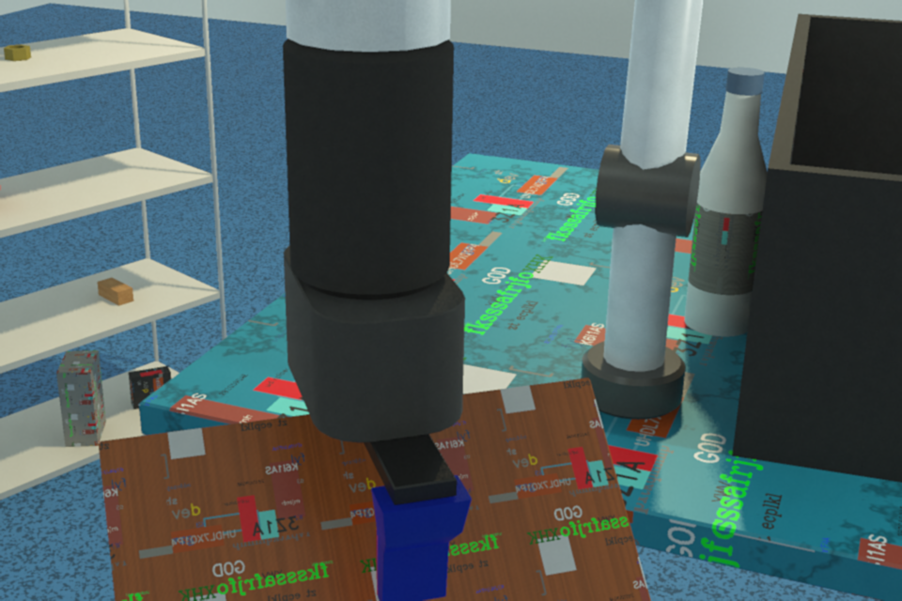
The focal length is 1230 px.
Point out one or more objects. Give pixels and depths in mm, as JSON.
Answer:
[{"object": "bottle", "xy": [728, 215], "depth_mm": 1052}]

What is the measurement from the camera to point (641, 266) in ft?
3.007

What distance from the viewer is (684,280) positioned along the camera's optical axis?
1215 millimetres

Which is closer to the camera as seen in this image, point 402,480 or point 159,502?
point 402,480

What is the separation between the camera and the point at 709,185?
1053mm

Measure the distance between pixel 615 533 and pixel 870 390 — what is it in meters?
0.488

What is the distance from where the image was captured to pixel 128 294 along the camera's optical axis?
2.367 m

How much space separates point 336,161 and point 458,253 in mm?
925

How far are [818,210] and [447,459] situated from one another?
477 mm

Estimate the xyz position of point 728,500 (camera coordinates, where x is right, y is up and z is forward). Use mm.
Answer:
(191, -138, 848)

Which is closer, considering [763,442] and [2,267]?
[763,442]

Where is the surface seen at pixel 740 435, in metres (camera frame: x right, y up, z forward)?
(0.211, -0.098, 0.896)

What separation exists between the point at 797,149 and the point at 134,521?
113.6 cm

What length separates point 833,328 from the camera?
0.846 metres

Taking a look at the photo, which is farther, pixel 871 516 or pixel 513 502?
pixel 871 516

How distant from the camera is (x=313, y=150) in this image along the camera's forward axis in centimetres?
35.0

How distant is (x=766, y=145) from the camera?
4.377 meters

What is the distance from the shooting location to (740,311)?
1089 mm
